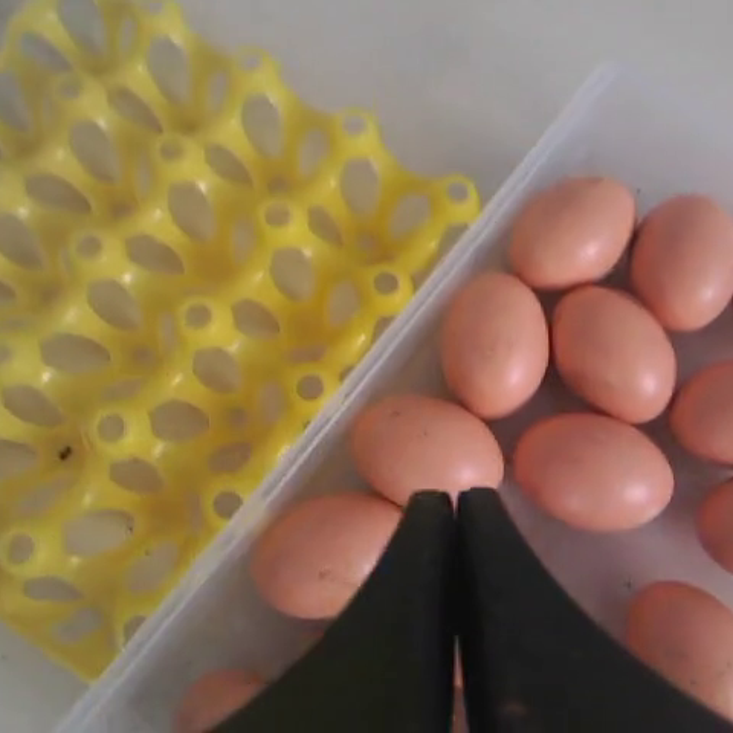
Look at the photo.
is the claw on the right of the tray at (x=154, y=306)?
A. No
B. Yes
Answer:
B. Yes
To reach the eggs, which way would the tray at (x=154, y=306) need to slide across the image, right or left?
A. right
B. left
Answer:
A. right
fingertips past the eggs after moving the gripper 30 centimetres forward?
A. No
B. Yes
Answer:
B. Yes
